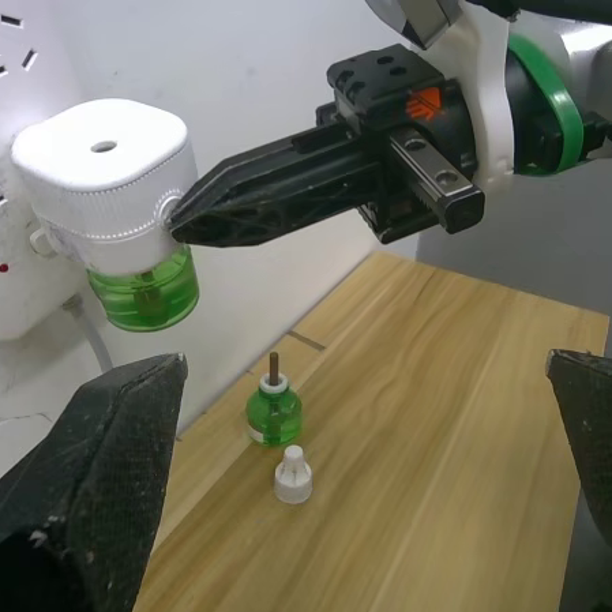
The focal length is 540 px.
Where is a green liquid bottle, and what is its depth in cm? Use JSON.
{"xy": [146, 293], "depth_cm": 21.4}
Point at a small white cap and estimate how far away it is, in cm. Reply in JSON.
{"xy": [291, 475], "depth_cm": 37.6}
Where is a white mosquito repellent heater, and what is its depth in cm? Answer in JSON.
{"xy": [106, 171], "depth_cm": 17.9}
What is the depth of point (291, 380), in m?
0.489
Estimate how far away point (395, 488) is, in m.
0.402
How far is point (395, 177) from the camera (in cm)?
19.2
